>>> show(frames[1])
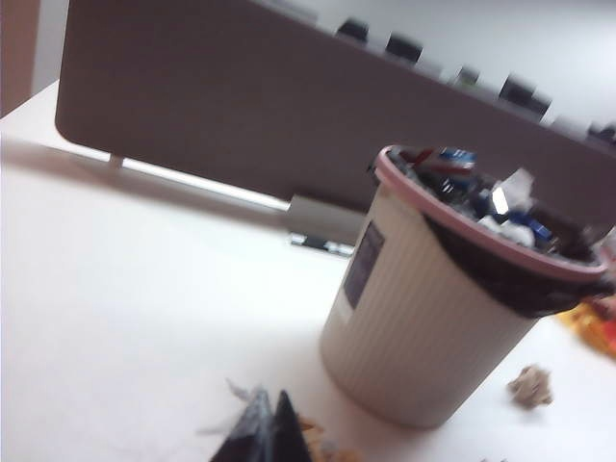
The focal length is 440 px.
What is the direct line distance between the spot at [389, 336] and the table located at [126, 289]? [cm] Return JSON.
{"answer_cm": 31.9}

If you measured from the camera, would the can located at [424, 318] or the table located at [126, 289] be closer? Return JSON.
{"answer": "can"}

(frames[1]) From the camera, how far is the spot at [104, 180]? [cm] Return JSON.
{"answer_cm": 73.6}

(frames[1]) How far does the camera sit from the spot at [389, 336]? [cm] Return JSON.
{"answer_cm": 45.1}

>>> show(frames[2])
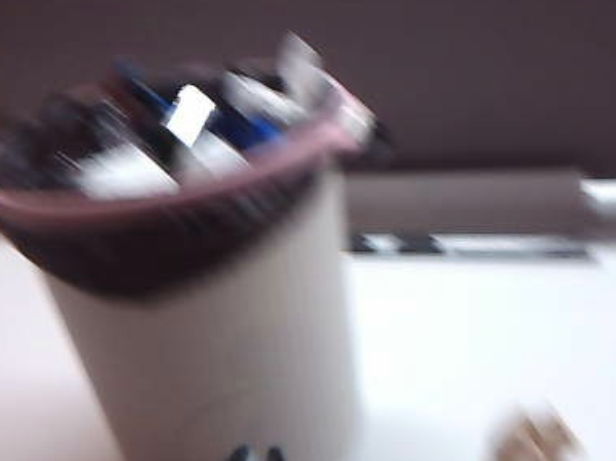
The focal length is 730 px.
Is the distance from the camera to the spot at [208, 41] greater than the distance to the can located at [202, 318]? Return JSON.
{"answer": true}

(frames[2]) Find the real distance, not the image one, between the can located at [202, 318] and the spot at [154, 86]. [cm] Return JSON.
{"answer_cm": 21.4}

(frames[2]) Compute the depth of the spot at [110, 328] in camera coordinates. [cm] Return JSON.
{"answer_cm": 44.7}

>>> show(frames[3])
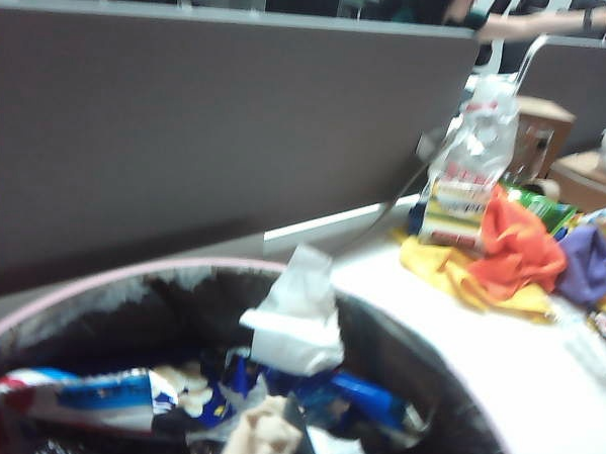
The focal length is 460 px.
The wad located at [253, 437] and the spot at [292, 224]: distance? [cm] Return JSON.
{"answer_cm": 67.4}

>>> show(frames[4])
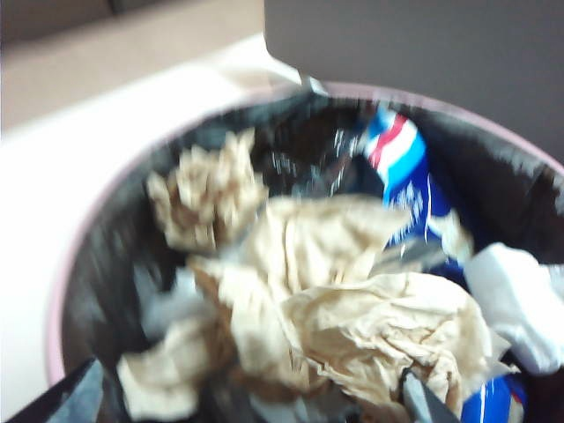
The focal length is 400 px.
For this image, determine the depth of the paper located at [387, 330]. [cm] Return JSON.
{"answer_cm": 12.6}

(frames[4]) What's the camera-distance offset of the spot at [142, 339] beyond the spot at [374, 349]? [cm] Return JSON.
{"answer_cm": 3.5}

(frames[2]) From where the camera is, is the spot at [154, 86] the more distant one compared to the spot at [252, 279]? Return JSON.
{"answer": true}

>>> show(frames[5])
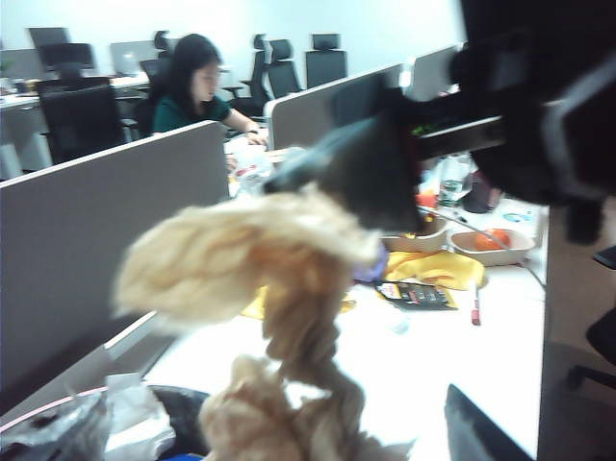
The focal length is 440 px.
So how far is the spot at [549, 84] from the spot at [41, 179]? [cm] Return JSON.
{"answer_cm": 67.4}

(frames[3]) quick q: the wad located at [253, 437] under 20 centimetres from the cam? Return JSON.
{"answer": true}

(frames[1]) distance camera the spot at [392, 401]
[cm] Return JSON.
{"answer_cm": 48.2}

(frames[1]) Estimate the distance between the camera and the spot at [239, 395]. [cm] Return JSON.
{"answer_cm": 45.7}

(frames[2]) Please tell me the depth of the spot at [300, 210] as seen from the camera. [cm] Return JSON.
{"answer_cm": 42.5}

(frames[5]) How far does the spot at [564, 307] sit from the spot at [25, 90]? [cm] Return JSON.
{"answer_cm": 384.7}

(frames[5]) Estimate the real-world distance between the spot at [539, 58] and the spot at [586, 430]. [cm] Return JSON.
{"answer_cm": 176.2}

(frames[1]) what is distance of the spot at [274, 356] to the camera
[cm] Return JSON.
{"answer_cm": 52.5}

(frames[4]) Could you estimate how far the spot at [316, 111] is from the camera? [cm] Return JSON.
{"answer_cm": 24.8}

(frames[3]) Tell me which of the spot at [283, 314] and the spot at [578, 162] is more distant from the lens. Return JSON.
{"answer": "spot at [578, 162]"}

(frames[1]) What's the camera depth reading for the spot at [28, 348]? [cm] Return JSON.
{"answer_cm": 41.7}

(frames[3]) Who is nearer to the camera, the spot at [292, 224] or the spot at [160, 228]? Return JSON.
{"answer": "spot at [160, 228]"}

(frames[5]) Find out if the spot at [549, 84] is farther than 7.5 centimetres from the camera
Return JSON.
{"answer": true}

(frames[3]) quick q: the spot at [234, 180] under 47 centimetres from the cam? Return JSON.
{"answer": false}

